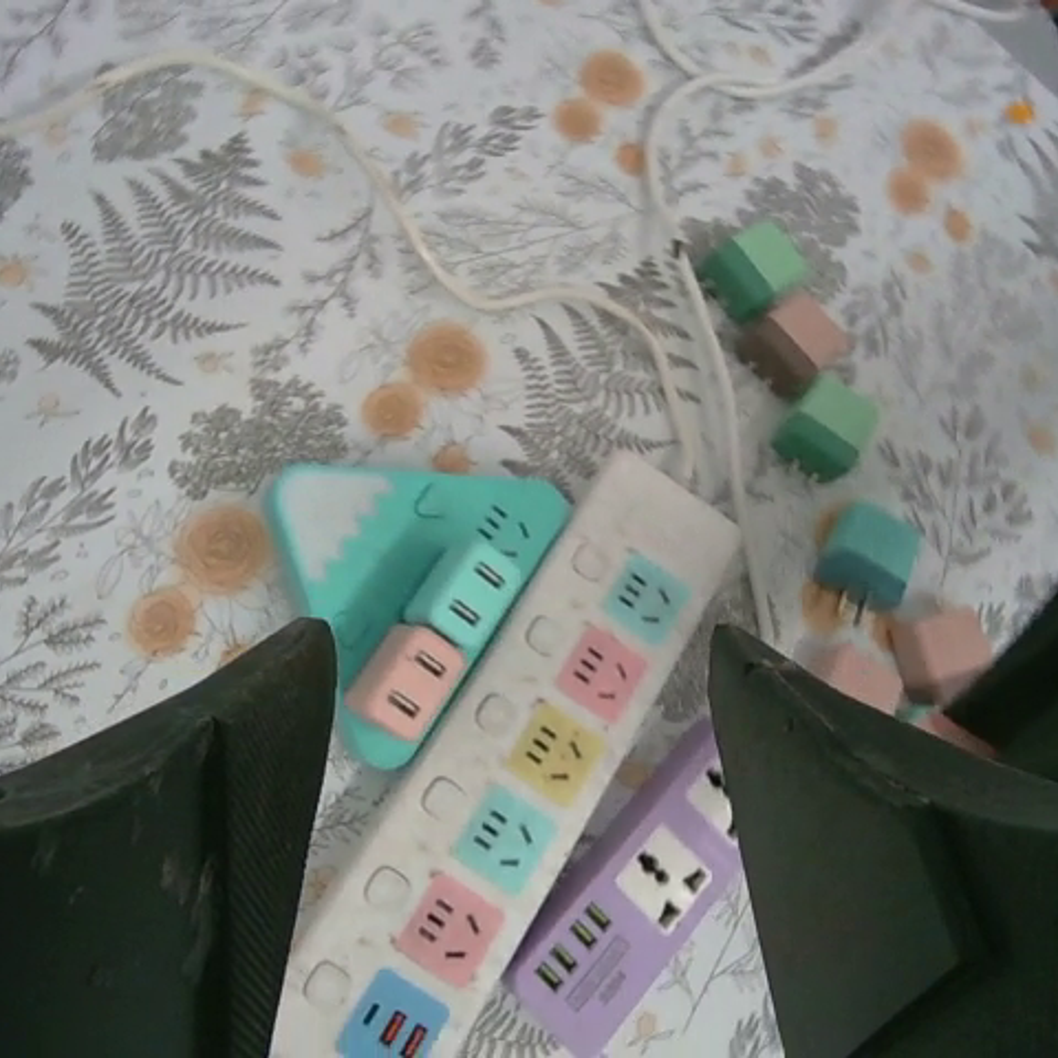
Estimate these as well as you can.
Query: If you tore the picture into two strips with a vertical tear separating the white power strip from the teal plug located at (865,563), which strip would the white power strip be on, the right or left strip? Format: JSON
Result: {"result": "left"}
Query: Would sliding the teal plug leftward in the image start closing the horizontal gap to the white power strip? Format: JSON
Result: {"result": "yes"}
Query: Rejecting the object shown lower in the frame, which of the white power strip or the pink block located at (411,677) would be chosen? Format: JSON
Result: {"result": "the pink block"}
